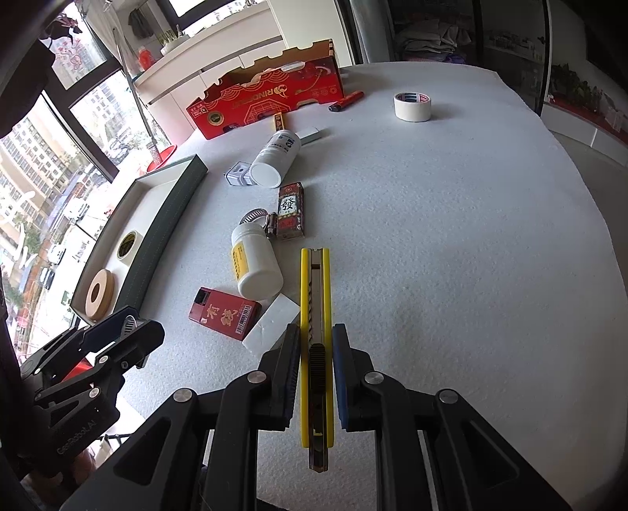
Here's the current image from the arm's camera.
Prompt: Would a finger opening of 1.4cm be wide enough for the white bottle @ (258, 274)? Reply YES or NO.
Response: NO

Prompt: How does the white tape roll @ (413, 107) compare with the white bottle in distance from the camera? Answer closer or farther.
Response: farther

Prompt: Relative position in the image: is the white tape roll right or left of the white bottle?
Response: right

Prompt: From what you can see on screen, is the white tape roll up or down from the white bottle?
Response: up

